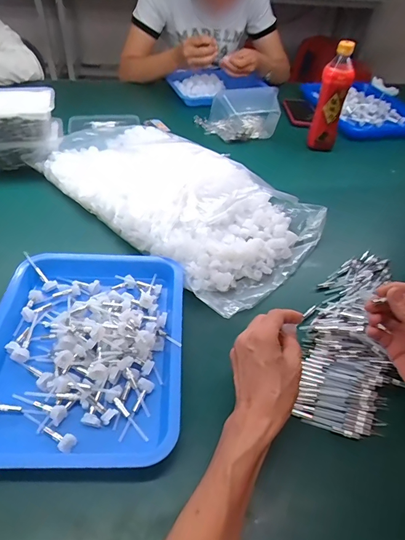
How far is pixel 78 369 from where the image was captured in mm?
414

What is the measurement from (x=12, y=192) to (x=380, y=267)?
2.211 ft

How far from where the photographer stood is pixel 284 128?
101.9 centimetres

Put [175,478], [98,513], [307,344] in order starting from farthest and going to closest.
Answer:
[307,344]
[175,478]
[98,513]

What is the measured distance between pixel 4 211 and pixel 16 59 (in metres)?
0.635

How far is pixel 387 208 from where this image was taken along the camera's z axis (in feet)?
3.083

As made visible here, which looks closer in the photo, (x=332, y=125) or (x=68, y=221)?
(x=68, y=221)

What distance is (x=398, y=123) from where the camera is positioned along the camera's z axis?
102.2 centimetres

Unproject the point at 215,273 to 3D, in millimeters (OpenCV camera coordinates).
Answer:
(18, 6, 527)

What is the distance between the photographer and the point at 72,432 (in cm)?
37.9

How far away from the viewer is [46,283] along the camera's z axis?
0.513 metres

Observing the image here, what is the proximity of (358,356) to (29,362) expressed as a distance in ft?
1.291

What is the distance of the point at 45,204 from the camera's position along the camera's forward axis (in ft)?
2.375

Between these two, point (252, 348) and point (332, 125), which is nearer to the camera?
point (252, 348)

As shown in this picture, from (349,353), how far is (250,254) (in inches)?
7.86

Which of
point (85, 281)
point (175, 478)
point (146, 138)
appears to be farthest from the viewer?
point (146, 138)

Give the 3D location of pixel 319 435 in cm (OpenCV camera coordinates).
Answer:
(12.3, 17.5, 39.4)

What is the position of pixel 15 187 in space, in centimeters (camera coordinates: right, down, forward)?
(-36.1, -15.9, 71.8)

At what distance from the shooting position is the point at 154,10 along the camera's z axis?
48.03 inches

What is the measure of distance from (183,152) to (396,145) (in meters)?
0.593

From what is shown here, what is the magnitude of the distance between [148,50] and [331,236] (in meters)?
0.843

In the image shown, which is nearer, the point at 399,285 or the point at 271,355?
the point at 271,355

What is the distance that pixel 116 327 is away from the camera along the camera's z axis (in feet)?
1.437
